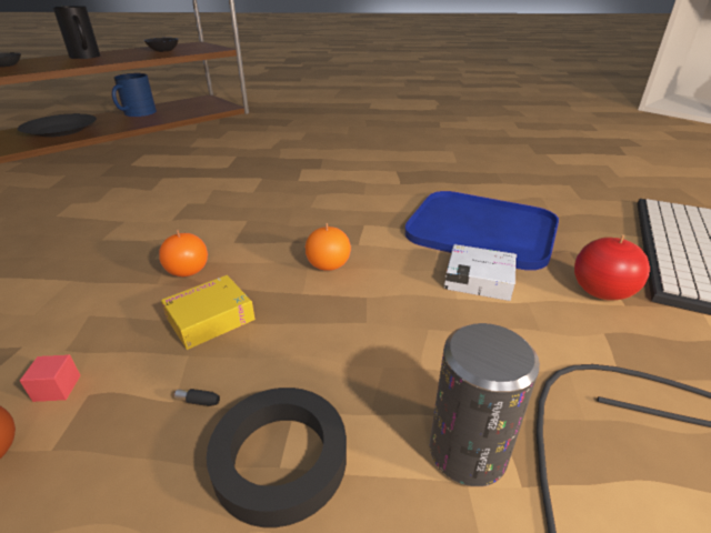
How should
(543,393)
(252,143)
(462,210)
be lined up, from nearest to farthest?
(543,393) → (462,210) → (252,143)

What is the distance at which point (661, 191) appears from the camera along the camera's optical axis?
2.699 feet

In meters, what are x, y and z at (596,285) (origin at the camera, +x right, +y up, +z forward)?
(0.287, -0.023, 0.528)

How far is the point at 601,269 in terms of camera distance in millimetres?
518

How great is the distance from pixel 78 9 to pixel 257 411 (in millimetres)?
1110

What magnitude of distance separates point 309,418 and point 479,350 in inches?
6.71

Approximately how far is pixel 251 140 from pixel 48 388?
30.72 inches

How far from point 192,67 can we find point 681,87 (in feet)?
5.895

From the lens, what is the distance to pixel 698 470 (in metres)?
0.367

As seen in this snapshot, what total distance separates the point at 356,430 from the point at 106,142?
3.278 ft

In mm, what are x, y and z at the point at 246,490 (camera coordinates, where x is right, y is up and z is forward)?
(-82, -167, 330)

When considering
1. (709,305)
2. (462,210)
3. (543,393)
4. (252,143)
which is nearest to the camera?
(543,393)

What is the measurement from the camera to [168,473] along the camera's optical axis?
36.6 cm

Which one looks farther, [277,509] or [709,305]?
[709,305]

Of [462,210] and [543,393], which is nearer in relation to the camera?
[543,393]

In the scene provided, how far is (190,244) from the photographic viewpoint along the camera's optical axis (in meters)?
0.573

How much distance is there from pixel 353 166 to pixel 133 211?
0.432 m

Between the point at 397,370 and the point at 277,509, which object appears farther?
the point at 397,370

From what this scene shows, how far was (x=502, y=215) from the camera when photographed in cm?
73.7

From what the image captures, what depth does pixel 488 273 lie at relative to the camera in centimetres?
55.6

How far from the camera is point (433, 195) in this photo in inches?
31.08

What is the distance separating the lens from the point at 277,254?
64.5 centimetres

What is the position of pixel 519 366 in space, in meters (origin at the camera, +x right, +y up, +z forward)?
(0.111, -0.068, 0.300)
